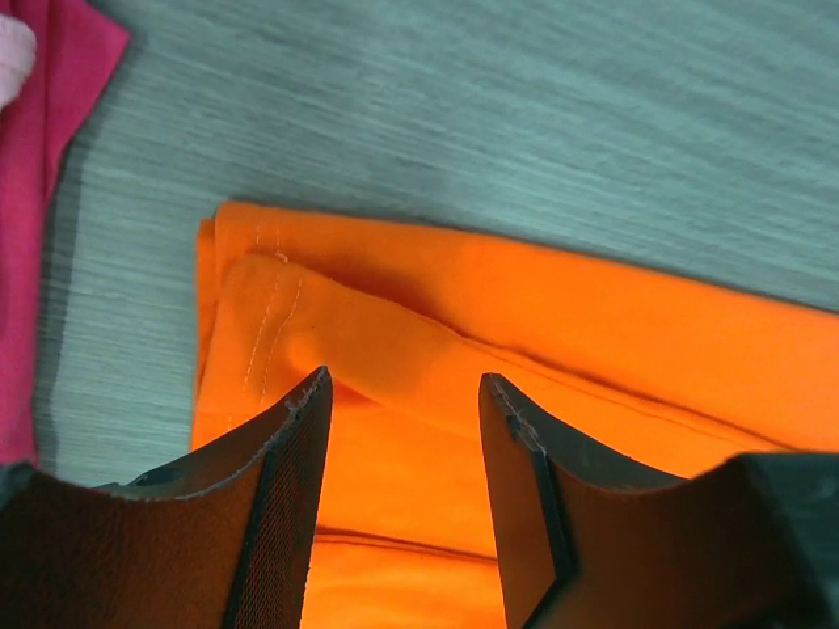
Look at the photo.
In this wrist-cam shot, is the magenta cloth at (83, 45) on the left or the right side of the fingers?
left
Distance the end effector must still advance to draw level with the magenta cloth at (83, 45) (centimeters)?
6.2
How far forward is the orange cloth at (679, 372), measured from the fingertips along where the gripper points (centimeters)?
3.6
is it lined up with the orange cloth at (679, 372) within 5 cm or not
Yes or no?
no
